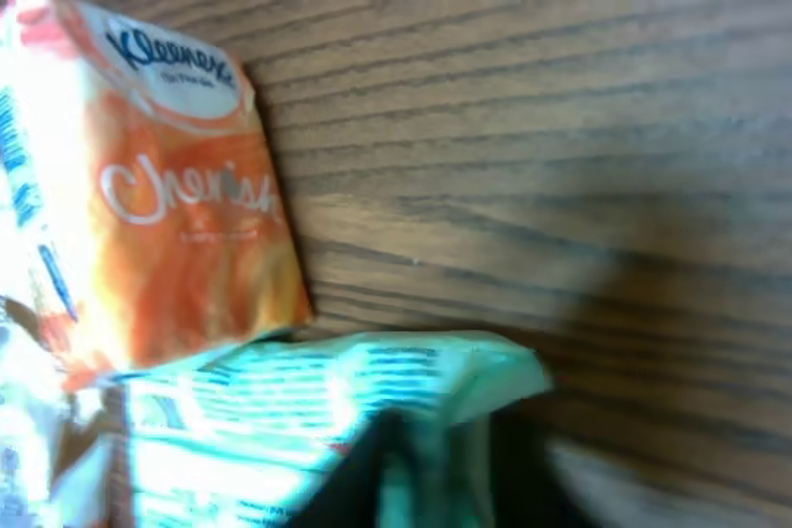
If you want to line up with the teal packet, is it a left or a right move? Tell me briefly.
Should be left.
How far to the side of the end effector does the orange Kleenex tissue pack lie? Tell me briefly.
Probably 58 mm to the left.
